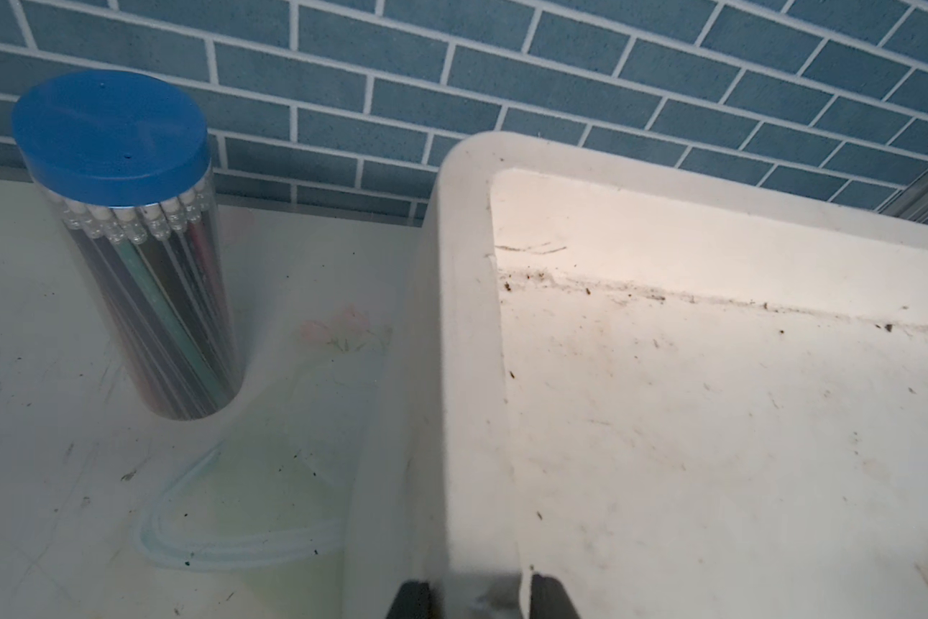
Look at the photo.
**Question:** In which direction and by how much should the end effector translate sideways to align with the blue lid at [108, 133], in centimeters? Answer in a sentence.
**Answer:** The lateral offset of the blue lid at [108, 133] from the gripper fingertips is 15.1 centimeters to the left.

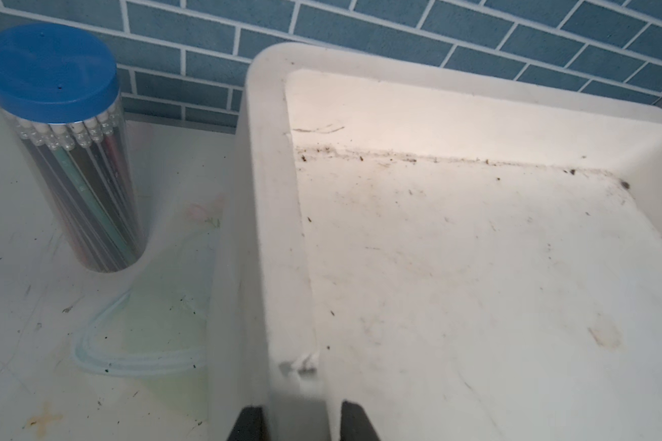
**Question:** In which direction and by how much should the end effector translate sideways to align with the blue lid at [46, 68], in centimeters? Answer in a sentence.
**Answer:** The lateral offset of the blue lid at [46, 68] from the gripper fingertips is 14.5 centimeters to the left.

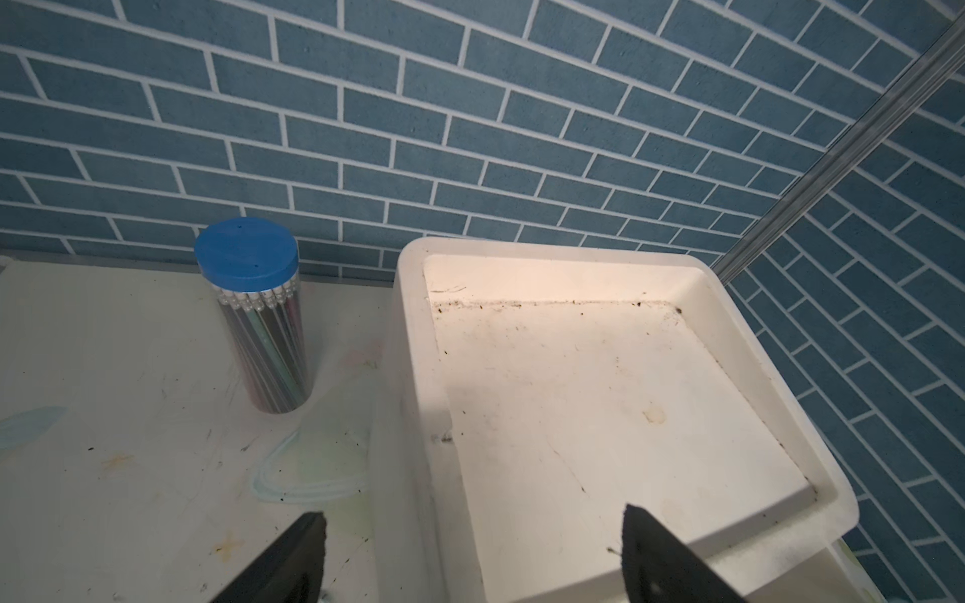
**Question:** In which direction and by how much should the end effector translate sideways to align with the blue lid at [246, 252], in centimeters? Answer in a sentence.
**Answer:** The lateral offset of the blue lid at [246, 252] from the gripper fingertips is 17.1 centimeters to the left.

